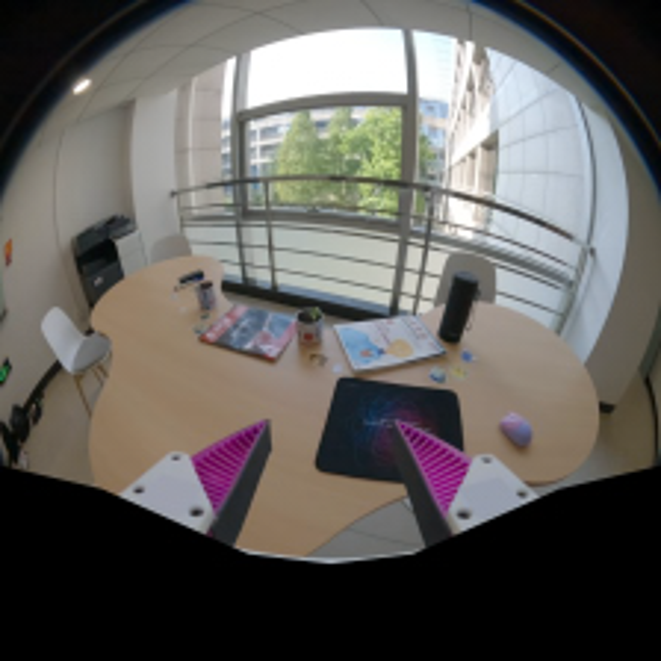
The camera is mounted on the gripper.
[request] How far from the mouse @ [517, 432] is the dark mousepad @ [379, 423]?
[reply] In the real scene, the dark mousepad @ [379, 423] and the mouse @ [517, 432] are separated by 33.0 centimetres, point to point.
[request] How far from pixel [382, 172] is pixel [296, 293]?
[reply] In the real scene, pixel [296, 293] and pixel [382, 172] are separated by 125.2 centimetres, point to point.
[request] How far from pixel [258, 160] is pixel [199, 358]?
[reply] In the real scene, pixel [199, 358] and pixel [258, 160] are separated by 199.3 centimetres, point to point.
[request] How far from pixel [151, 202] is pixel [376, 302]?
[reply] In the real scene, pixel [376, 302] and pixel [151, 202] are separated by 252.7 centimetres, point to point.
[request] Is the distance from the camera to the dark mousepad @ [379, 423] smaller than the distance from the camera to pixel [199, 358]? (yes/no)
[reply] yes
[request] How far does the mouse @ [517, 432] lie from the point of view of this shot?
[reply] Looking through the camera, the mouse @ [517, 432] is about 42.6 centimetres away.
